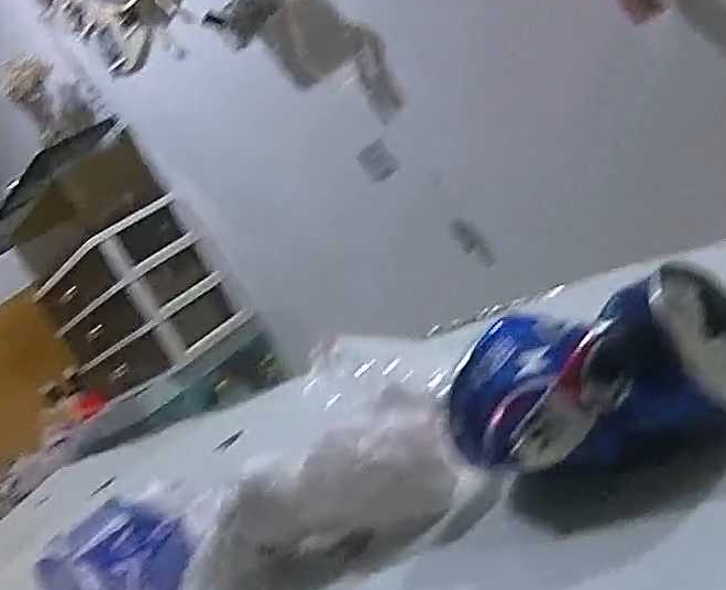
**Question:** the camera and the surface at (234,77) more than 2m apart?
**Answer:** Nope.

**Question:** What is the true 3D distance from the surface at (234,77) to the surface at (620,170), in m?
**Answer:** Around 0.65m.

**Question:** please estimate depth for the surface at (527,210)
Measure in m.
**Answer:** Around 1.11m.

**Question:** I want to know how far the surface at (620,170) is from the camera. Measure in m.
**Answer:** Around 1.00m.

